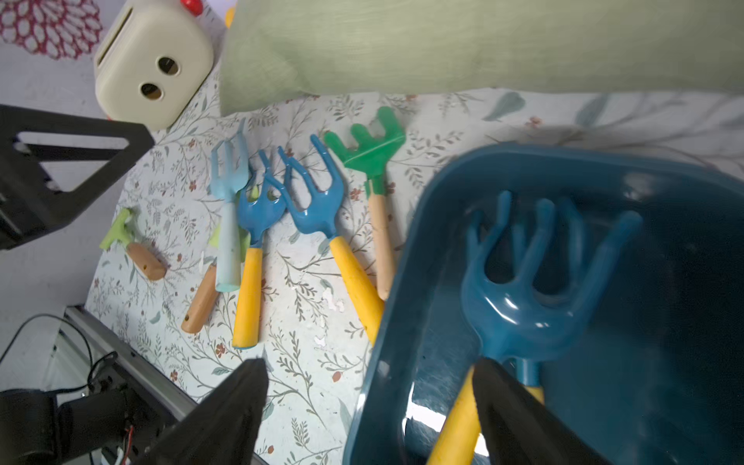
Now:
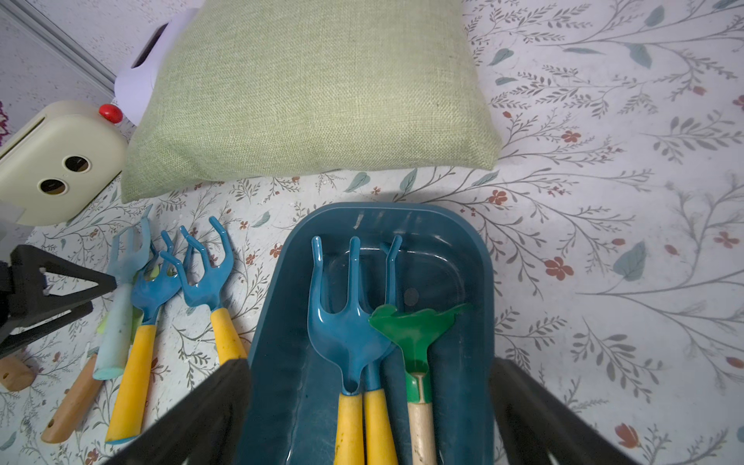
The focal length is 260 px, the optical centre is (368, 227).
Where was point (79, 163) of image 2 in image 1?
[168, 65]
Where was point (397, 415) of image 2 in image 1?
hidden
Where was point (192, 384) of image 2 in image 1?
[300, 312]
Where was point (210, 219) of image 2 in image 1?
[312, 139]
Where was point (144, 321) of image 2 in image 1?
[252, 243]
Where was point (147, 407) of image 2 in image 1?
[261, 322]
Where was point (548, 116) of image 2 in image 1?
out of view
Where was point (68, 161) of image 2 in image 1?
[160, 62]
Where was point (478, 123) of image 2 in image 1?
out of view
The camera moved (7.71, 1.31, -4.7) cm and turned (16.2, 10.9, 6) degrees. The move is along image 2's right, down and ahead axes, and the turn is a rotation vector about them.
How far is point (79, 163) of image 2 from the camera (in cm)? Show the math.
Same point in image 1: (168, 65)
Lens distortion: small, but non-square pixels can throw off triangulation
Estimated depth ≈ 43.4 cm
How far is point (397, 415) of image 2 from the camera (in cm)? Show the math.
Same point in image 1: hidden, so can't triangulate
Estimated depth ≈ 20.4 cm
